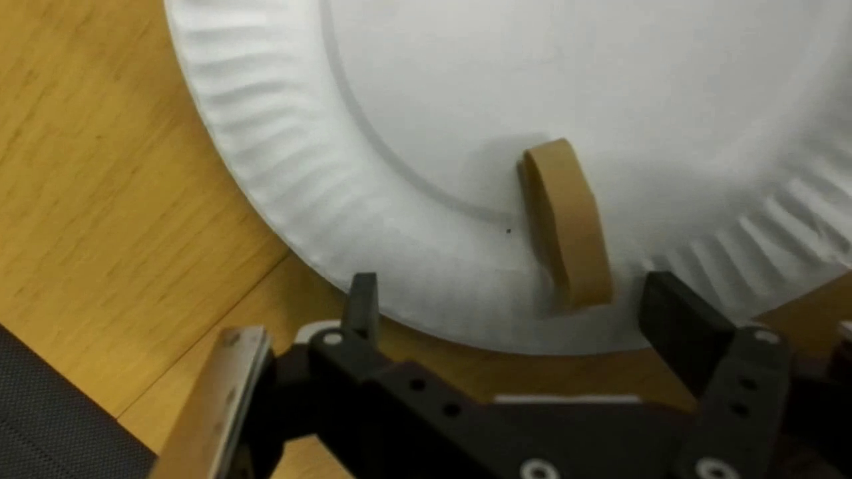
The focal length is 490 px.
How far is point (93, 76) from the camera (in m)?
0.179
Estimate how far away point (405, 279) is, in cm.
17.6
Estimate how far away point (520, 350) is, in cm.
17.2
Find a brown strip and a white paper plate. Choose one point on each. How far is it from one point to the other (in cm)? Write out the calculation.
Brown strip: pixel (557, 191), depth ≈ 14.5 cm
White paper plate: pixel (377, 102), depth ≈ 16.1 cm
Offset in the image plane ≈ 6.3 cm
Depth offset = 16.1 - 14.5 = 1.6 cm
Total distance = √(offset in the image plane² + depth offset²) = √(6.3² + 1.6²) = 6.5 cm
